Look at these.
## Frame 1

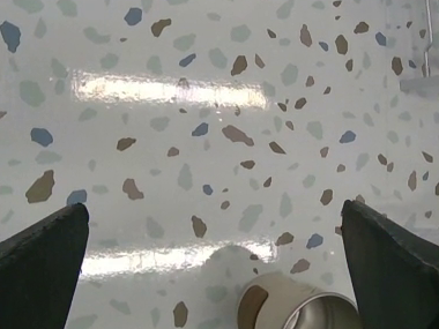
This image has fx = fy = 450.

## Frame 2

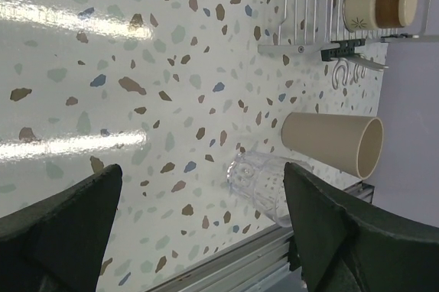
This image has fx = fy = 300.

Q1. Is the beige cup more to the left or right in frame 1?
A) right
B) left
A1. A

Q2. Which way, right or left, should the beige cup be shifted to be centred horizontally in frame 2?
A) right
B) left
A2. B

